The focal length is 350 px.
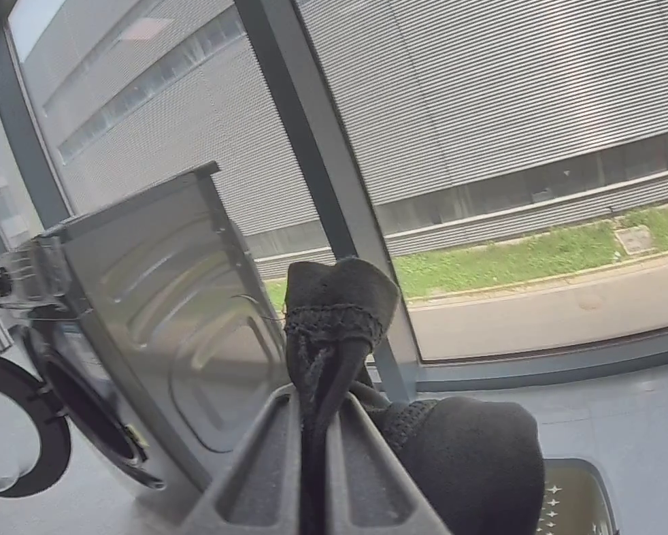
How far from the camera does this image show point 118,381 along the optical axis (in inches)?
18.34

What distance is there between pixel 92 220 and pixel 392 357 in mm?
766

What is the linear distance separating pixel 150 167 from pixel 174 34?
480mm

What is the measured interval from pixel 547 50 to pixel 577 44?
0.067 metres

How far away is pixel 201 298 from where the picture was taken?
2.063ft

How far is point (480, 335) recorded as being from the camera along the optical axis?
0.984 m

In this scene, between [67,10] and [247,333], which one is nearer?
[247,333]

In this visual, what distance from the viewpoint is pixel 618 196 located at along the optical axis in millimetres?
664

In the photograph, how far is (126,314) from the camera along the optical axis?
491 mm

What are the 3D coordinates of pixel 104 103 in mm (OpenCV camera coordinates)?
(-868, -596, 1071)

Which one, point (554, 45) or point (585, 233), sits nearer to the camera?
point (554, 45)

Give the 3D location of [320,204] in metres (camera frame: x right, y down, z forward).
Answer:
(-0.030, -0.141, 0.784)

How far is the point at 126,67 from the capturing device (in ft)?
3.123

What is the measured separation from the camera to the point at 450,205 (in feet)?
2.695

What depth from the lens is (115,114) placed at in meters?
1.074

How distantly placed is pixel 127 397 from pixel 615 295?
3.517 ft

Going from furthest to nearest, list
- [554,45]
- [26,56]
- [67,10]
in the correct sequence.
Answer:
[26,56] → [67,10] → [554,45]
